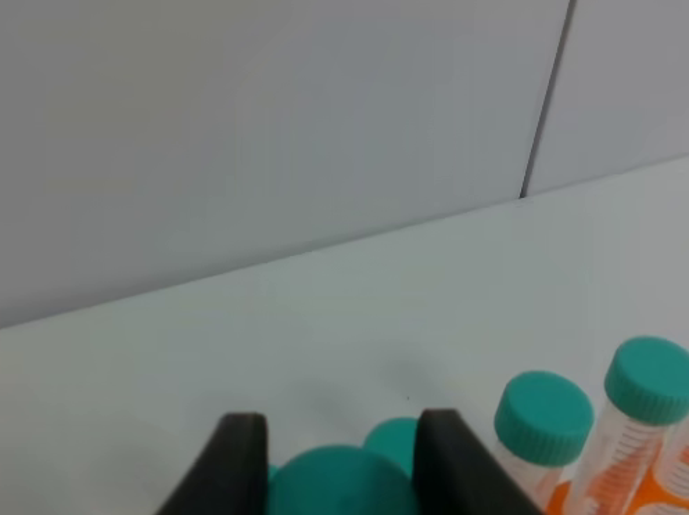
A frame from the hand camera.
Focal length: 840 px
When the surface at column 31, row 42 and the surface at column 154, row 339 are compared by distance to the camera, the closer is the surface at column 31, row 42.
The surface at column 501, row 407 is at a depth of 0.21 m.
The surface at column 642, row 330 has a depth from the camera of 0.42 m.
